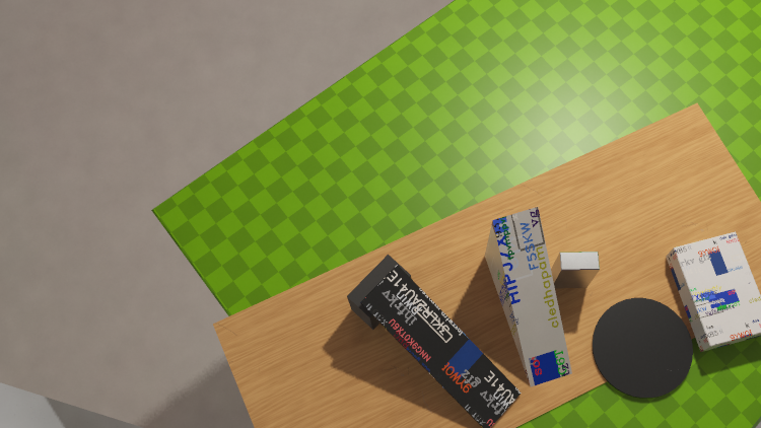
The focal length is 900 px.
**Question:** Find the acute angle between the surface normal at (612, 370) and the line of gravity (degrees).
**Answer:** 0

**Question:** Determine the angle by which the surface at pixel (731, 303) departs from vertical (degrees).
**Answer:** 90

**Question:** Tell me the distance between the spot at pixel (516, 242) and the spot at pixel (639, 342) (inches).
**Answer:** 7.1

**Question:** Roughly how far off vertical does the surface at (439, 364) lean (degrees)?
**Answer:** 68

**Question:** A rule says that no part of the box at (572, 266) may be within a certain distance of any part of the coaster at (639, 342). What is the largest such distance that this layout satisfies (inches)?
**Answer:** 1.2

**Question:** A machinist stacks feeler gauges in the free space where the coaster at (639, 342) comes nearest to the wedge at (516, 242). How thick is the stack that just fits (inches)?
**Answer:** 1.0

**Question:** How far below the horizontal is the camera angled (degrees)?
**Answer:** 71

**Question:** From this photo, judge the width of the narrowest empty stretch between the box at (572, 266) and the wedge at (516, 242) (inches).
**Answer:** 0.4

